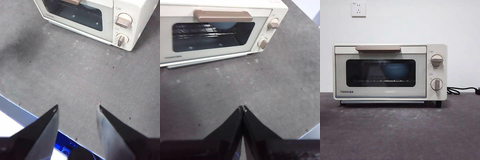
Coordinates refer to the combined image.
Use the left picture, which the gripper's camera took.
Before approaching the oven @ (102, 17), the arm must first move 6.7 centimetres to the right and 8.2 centimetres up.
In the gripper's forward direction, the gap from the tips to the oven @ (102, 17) measures 32.9 centimetres.
